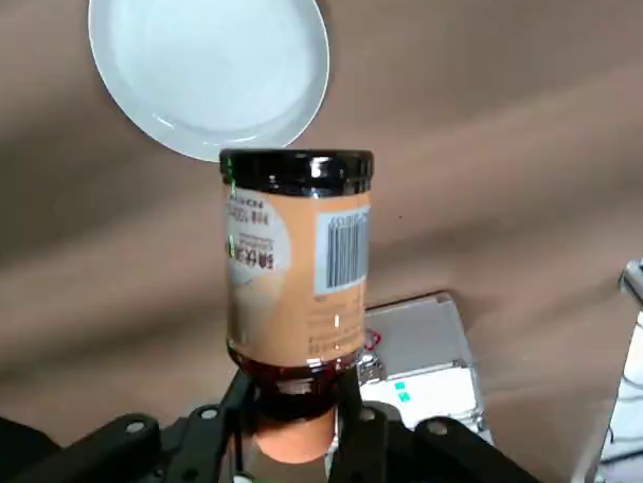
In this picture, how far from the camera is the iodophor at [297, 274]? 107 mm.
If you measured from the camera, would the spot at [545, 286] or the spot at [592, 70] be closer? The spot at [592, 70].
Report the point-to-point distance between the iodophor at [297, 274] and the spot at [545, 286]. 577 mm.
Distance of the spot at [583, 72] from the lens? 365 mm.
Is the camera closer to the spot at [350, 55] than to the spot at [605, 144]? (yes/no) Yes.
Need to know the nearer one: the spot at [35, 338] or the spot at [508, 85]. The spot at [508, 85].
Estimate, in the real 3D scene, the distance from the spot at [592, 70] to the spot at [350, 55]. 218 mm.
